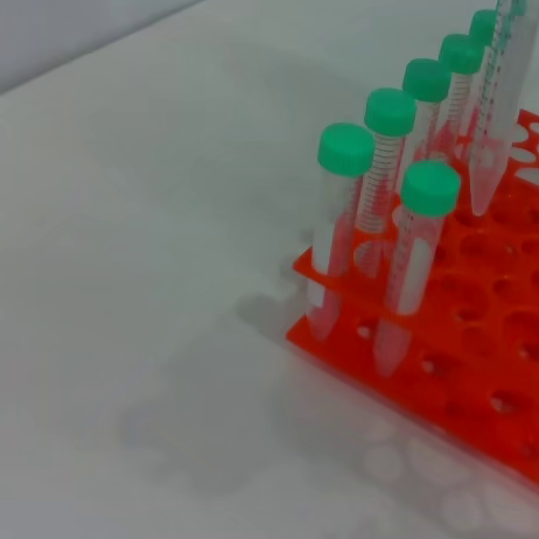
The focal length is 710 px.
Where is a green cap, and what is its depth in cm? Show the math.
Position in the image: (431, 189)
Edge pixels: (401, 189), (459, 189)
Size in pixels = 459 - 401 = 58 px
True size ≈ 2.0 cm
Depth = focal length · true size / size in pixels = 710 · 2.0 / 58 = 24.5 cm
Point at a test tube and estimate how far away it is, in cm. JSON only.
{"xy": [347, 145], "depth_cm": 26.0}
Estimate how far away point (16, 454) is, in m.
0.278
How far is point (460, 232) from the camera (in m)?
0.339
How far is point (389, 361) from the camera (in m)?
0.312
